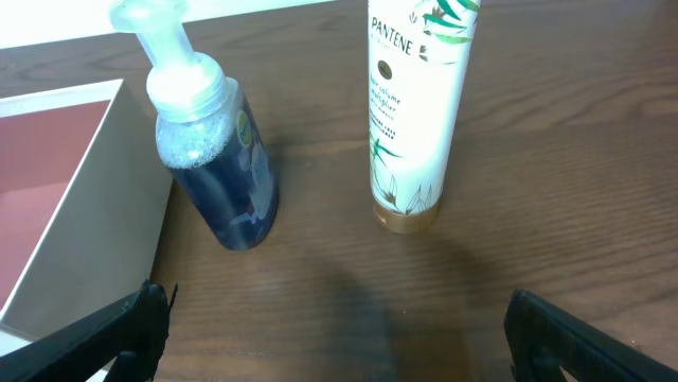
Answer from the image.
Operator: To line the white Pantene tube up horizontally with the foam pump bottle located at (208,138) in the image, which way should it not slide, right or left?
Robot: right
Operator: After a 90-degree clockwise rotation of the image, is the white Pantene tube positioned above or below the foam pump bottle located at (208,138)?
Robot: below
